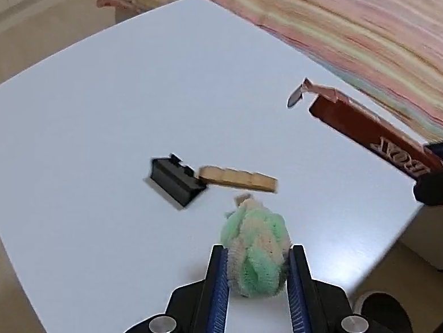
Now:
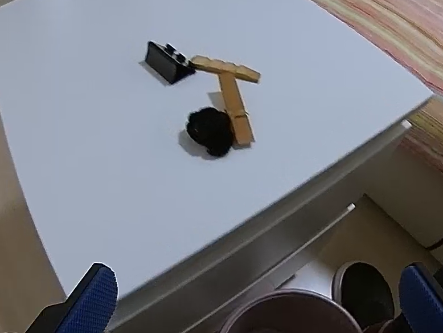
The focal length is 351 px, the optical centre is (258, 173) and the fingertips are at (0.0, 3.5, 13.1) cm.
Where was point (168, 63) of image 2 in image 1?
[179, 187]
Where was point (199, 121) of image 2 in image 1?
[224, 258]
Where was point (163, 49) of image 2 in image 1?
[169, 167]
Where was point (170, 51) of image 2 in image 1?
[176, 165]
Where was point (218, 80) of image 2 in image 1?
[233, 196]
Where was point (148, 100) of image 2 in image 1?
[163, 231]
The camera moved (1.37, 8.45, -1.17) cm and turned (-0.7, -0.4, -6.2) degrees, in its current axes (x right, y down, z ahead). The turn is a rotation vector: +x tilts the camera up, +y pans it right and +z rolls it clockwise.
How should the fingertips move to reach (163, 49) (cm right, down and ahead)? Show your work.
Same point in image 1: (169, 167)
Lens distortion: too large to triangulate
Estimated depth ≈ 26.5 cm
Right of the camera ≈ -7.7 cm
Down from the camera ≈ -10.1 cm
Offset = (right, down, depth) − fingertips = (-7.7, -10.1, 26.5) − (0.0, 3.5, 13.1) = (-7.7, -13.6, 13.4) cm
Between the fingers? no
